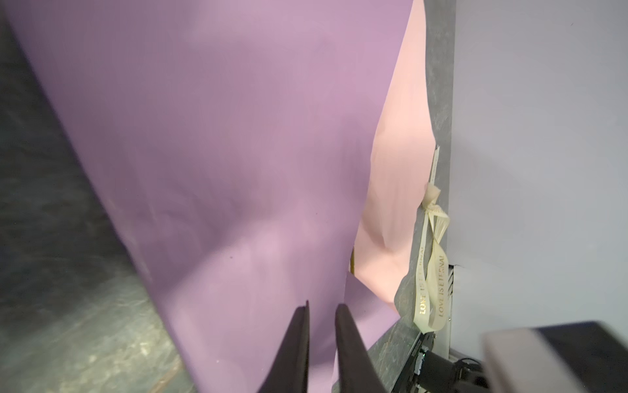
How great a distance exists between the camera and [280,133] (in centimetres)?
11.9

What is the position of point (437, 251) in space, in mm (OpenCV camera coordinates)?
(250, 114, 464)

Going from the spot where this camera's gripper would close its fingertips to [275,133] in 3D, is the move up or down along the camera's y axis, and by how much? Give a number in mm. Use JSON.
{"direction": "up", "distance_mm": 81}

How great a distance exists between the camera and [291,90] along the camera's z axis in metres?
0.122

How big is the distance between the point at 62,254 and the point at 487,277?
0.805 m

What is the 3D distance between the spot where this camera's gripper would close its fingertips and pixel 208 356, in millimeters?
58

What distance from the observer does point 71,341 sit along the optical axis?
0.297 feet

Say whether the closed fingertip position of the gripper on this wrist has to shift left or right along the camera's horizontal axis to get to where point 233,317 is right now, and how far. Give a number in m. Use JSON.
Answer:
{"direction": "left", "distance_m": 0.042}

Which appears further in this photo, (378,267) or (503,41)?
(503,41)

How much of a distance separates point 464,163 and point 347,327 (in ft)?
2.140

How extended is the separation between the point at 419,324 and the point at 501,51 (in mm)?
582

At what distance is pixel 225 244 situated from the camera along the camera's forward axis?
0.334 feet

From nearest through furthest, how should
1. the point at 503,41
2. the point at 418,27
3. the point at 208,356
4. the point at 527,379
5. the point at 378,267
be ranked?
the point at 527,379 → the point at 208,356 → the point at 378,267 → the point at 418,27 → the point at 503,41

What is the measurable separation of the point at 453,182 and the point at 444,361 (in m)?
0.408

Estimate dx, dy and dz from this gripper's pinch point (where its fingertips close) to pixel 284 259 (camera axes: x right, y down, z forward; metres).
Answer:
(-0.019, -0.015, 0.033)

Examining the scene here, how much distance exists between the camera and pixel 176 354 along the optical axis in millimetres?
120

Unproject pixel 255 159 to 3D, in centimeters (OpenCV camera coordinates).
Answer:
(-3.1, -1.6, 11.0)

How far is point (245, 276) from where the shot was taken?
0.365 ft

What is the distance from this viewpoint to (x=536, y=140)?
49.5 cm

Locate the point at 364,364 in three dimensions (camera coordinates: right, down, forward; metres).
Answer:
(0.013, 0.044, 0.060)

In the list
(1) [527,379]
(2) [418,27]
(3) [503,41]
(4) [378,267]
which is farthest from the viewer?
(3) [503,41]

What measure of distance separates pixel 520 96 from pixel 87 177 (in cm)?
71.2

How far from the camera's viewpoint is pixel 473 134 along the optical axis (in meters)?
0.564

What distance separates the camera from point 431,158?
0.418 meters

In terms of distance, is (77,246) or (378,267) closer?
(77,246)

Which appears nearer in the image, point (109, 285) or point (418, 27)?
point (109, 285)

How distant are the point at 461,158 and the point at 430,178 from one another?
242mm
